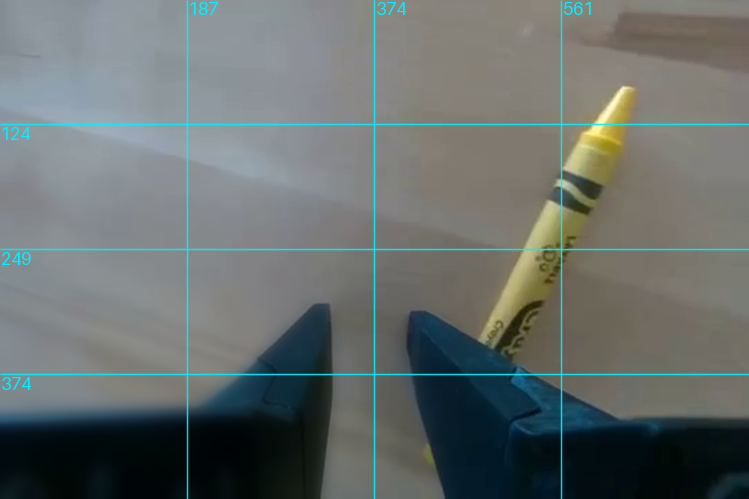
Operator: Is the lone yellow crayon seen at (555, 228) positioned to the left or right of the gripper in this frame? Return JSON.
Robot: {"result": "right"}
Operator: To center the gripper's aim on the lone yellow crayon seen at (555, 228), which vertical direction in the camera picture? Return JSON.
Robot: {"result": "up"}
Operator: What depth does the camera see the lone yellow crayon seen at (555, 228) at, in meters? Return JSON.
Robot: {"result_m": 0.090}
